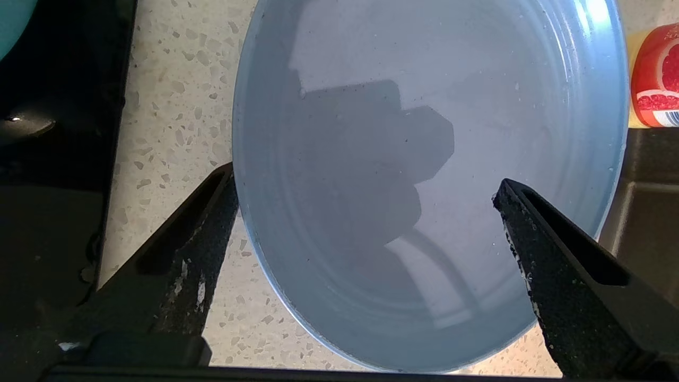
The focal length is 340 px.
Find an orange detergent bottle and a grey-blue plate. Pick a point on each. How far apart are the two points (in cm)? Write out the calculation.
Orange detergent bottle: at (651, 45), depth ≈ 18.5 cm
Grey-blue plate: at (414, 100), depth ≈ 15.8 cm
Gap across the image ≈ 14.0 cm
Depth gap = 18.5 - 15.8 = 2.7 cm
Distance = √(gap across the image² + depth gap²) = √(14.0² + 2.7²) = 14.3 cm
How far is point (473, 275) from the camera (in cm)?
18.1
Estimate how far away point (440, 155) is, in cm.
16.9
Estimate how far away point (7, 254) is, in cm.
10.6
